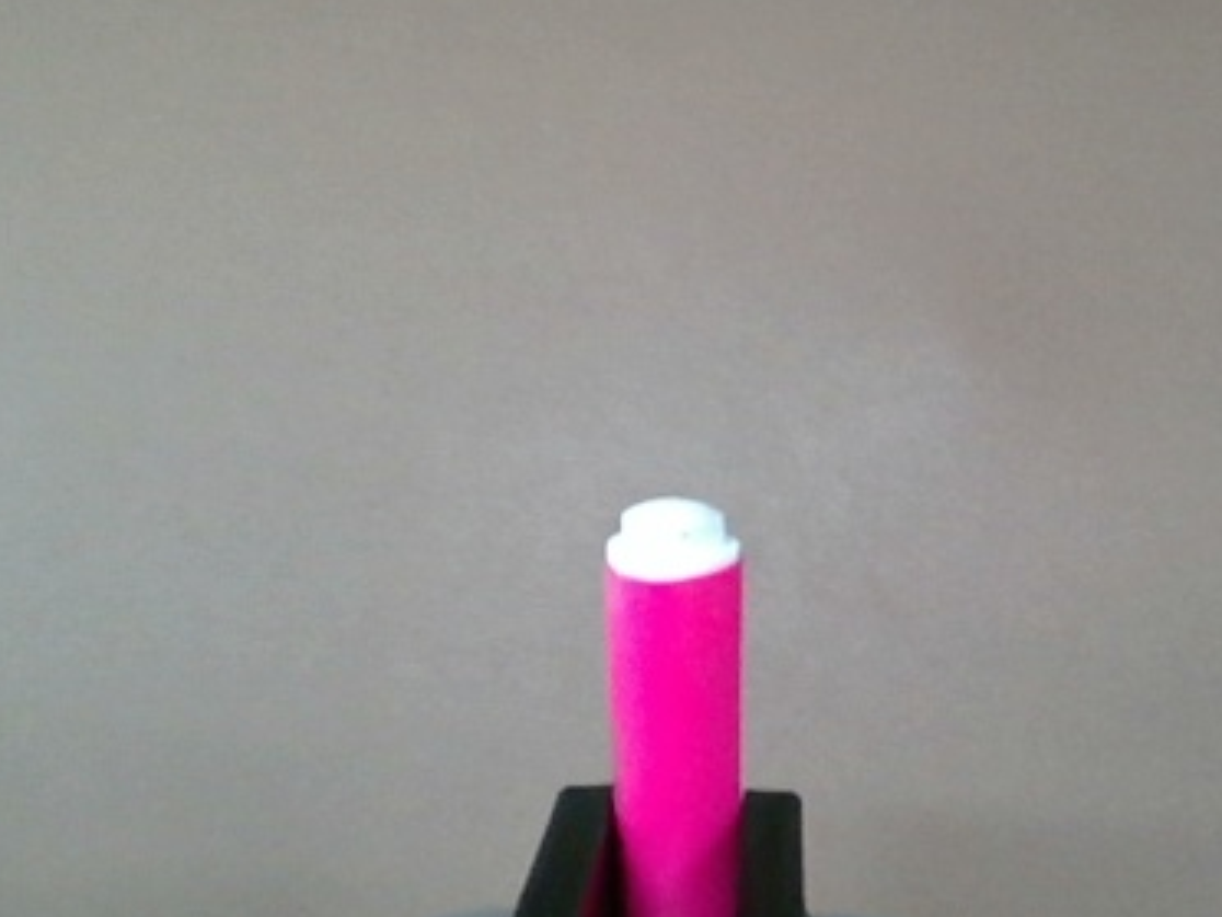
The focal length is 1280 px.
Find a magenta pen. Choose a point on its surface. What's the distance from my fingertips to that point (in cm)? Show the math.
Where the fingertips would meet: pixel (686, 872), depth ≈ 16.4 cm
Magenta pen: pixel (671, 767), depth ≈ 13.7 cm
Ahead = object depth - fingertip depth = 13.7 - 16.4 = -2.7 cm
Right of the fingertips ≈ 0.0 cm
Down from the fingertips ≈ -2.1 cm
Straight-line distance = sqrt(ahead^2 + right^2 + down^2) = sqrt((-2.7)^2 + 0.0^2 + (-2.1)^2) = 3.4 cm
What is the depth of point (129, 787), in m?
0.333
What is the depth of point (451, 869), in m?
0.315
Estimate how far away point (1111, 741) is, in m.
0.300
